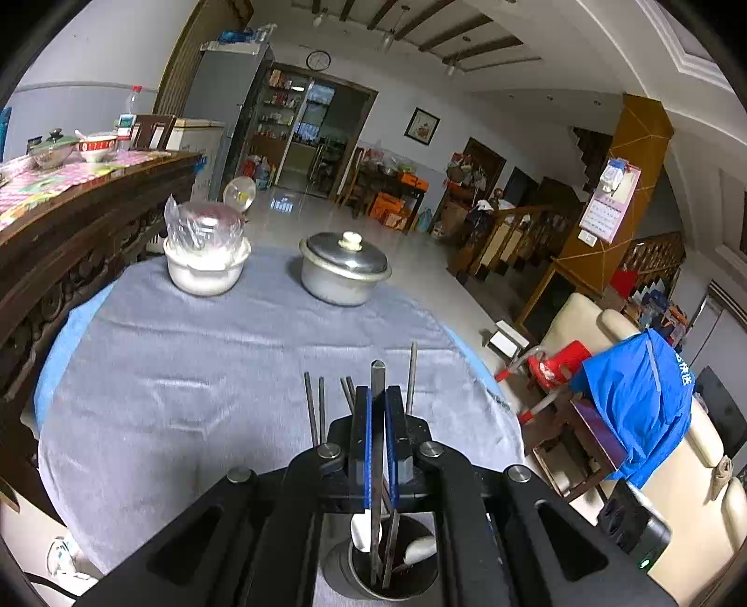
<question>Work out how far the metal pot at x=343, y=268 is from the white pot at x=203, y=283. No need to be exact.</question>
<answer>around 0.28 m</answer>
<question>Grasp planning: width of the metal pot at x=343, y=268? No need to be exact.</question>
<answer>around 0.20 m</answer>
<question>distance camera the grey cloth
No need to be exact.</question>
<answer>around 0.31 m</answer>
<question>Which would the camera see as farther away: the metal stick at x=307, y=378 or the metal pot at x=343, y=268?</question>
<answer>the metal pot</answer>
